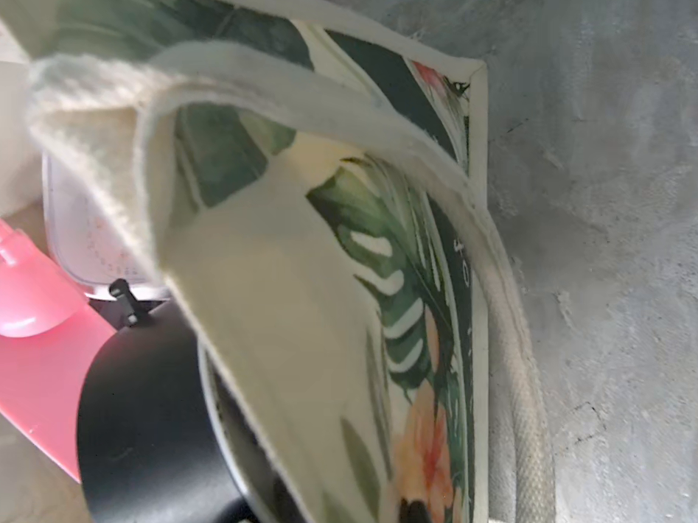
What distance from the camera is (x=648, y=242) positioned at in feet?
0.95

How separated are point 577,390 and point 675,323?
70 millimetres

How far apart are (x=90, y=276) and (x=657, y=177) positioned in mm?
301

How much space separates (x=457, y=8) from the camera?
0.35 metres

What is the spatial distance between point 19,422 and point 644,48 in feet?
1.19

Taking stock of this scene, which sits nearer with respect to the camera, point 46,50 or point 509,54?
point 46,50

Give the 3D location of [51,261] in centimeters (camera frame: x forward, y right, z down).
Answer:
(19.2, -10.9, 0.0)

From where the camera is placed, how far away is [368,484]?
8.2 centimetres

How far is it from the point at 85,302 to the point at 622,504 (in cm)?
31.1

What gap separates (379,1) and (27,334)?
32.8 centimetres

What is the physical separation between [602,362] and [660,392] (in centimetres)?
3.5

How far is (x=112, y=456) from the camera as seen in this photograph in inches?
4.88

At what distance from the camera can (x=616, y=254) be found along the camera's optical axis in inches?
11.74

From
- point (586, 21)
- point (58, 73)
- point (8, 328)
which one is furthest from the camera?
point (586, 21)

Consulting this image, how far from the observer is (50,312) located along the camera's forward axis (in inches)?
7.32

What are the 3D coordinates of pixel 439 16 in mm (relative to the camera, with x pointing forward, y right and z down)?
(362, 69, -171)

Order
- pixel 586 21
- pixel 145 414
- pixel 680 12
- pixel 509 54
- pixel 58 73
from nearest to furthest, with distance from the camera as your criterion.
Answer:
pixel 58 73, pixel 145 414, pixel 680 12, pixel 586 21, pixel 509 54

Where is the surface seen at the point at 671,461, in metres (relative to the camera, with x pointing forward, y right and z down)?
(0.283, 0.191, 0.110)

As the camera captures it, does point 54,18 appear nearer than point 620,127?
Yes

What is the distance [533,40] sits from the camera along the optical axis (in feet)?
1.07

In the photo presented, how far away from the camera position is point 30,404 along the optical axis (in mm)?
187

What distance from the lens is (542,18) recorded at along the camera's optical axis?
0.32m

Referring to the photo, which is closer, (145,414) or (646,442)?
(145,414)
